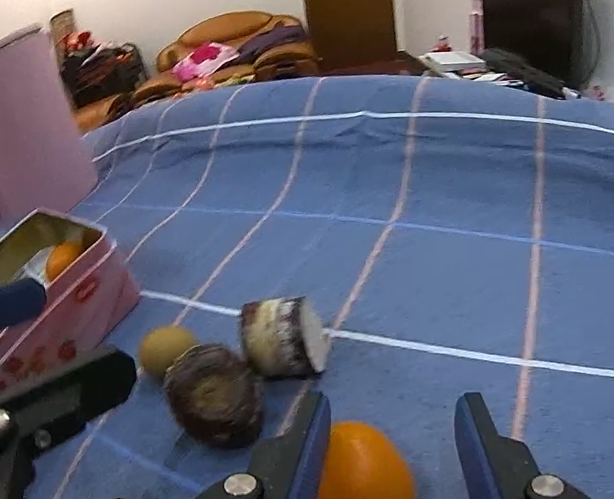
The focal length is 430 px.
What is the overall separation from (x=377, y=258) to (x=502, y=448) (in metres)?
0.16

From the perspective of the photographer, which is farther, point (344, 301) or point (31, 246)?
point (31, 246)

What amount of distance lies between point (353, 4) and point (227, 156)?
165.72 inches

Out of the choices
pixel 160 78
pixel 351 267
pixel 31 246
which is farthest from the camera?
pixel 160 78

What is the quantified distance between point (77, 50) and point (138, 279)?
4.23 meters

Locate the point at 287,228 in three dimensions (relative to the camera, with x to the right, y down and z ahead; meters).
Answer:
(-0.013, -0.014, 0.279)

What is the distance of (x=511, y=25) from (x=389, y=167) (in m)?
1.70

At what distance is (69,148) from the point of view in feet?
1.38

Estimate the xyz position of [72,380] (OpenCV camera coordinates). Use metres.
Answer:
(-0.065, 0.032, 0.098)

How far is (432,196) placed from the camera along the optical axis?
0.871ft

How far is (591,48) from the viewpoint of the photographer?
3.732 ft

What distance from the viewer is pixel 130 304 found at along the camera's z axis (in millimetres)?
246

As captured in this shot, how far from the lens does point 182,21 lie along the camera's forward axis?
3.67m

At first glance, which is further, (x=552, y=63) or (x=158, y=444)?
(x=552, y=63)

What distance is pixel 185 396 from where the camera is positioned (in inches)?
6.04

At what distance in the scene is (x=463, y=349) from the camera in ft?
0.56

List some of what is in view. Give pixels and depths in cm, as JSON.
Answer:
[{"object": "loose orange", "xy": [368, 483], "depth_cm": 10.7}]

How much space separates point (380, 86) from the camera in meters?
0.31
